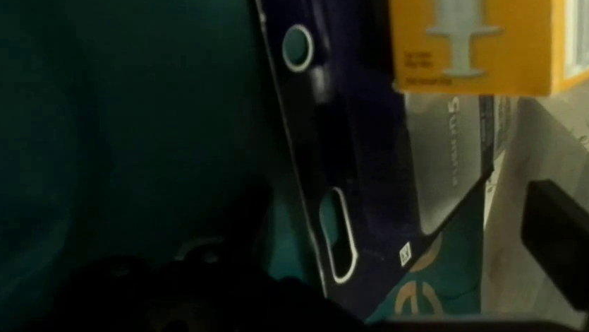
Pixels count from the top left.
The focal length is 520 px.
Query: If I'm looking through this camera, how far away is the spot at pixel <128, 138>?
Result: 10.6 centimetres
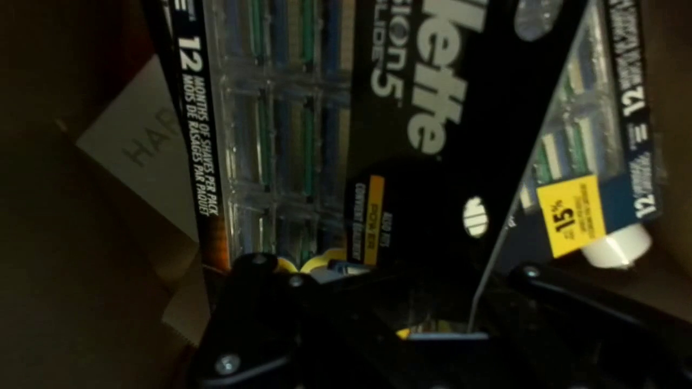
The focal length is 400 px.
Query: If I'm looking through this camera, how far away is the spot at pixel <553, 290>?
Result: 10.4 centimetres
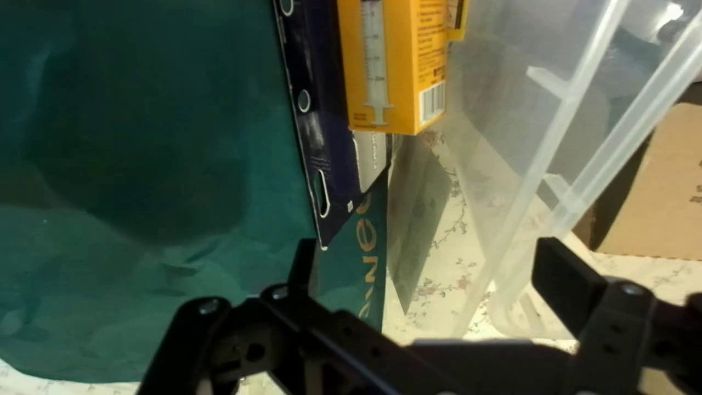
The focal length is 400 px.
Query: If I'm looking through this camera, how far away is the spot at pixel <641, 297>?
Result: 11.2 centimetres
